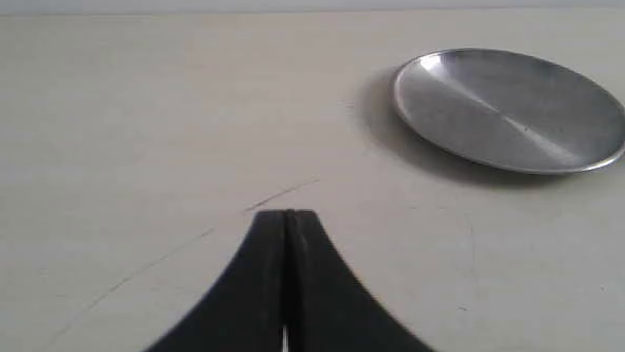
Query: By how much, and which way, is the plate located at (507,108) off to the side of the gripper?
Result: 20.4cm right
